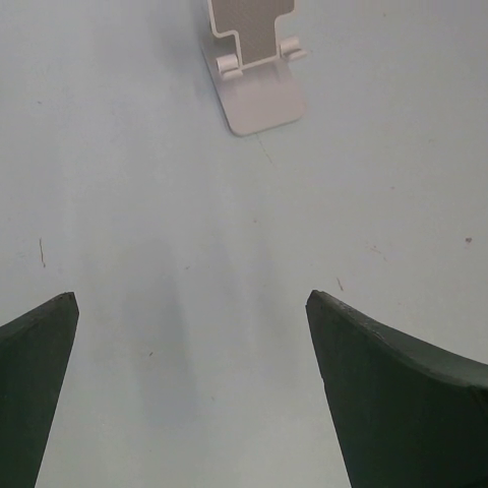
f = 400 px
What left-right shift would put the TCP in line with the white phone stand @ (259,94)? No need to be exact.
Answer: right: 57 mm
How far ahead, along the approach direction, is the white phone stand from the gripper fingers? No need to be exact.
Answer: about 237 mm
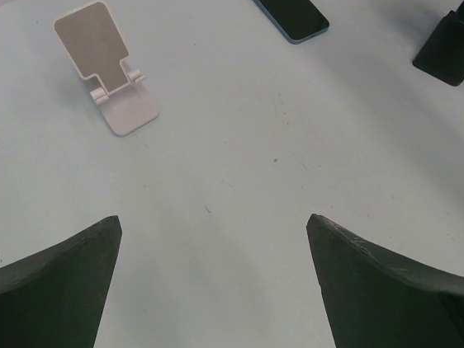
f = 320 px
What left-right shift would put the TCP in line with the small white phone stand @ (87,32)? No need to be exact.
Answer: left: 140 mm
How far ahead, along the approach direction, is the small white phone stand from the gripper fingers? No need to be exact.
Answer: about 266 mm
